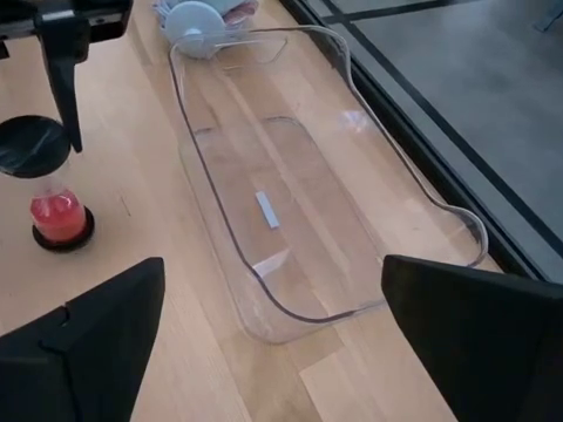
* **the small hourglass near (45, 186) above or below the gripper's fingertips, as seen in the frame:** Above
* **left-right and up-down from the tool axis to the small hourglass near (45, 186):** Left 6 inches and down 1 inch
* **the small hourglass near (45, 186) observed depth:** 11 inches
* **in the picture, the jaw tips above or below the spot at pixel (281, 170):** Below
